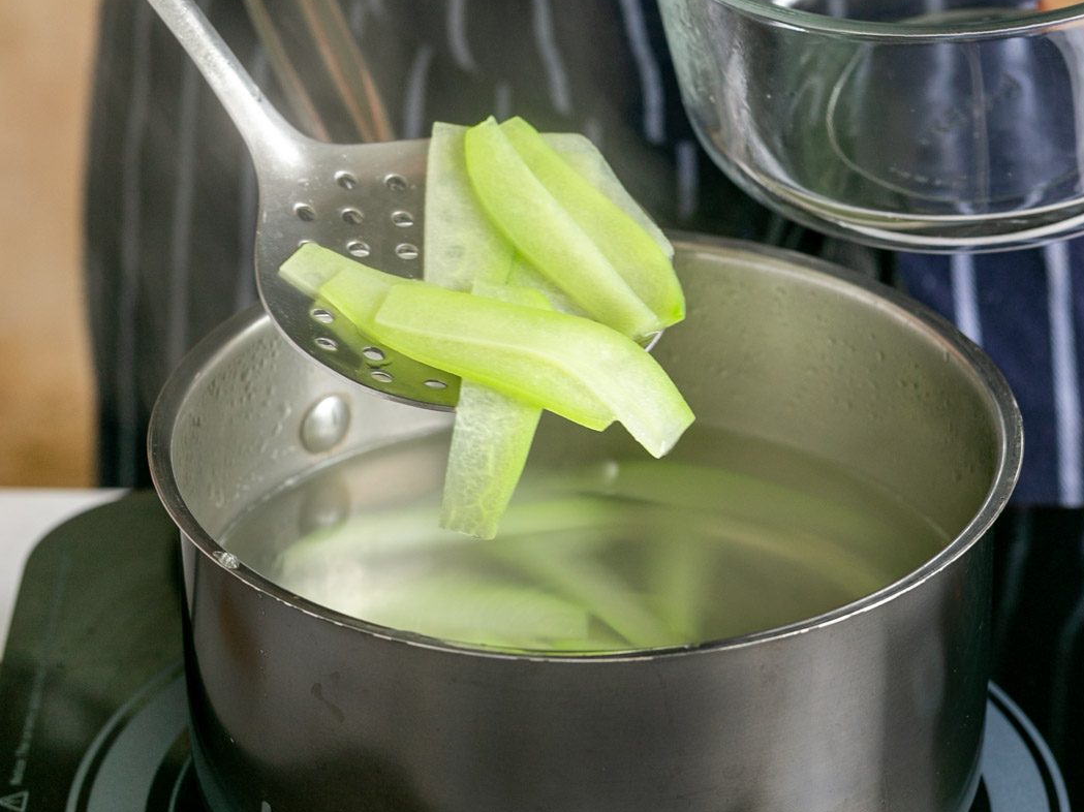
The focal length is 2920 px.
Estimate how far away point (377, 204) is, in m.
0.689
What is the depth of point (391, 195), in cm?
69.1
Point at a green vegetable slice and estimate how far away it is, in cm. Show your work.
Pixel: (504, 345)
Edge pixels: (284, 264), (690, 416)
Size in the image = sqrt((690 - 284)^2 + (416 - 264)^2) = 434 px
True size ≈ 9.4 cm
Distance from the camera = focal length * true size / size in the image = 2920 * 9.4 / 434 = 63.2 cm
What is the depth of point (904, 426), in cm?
69.6
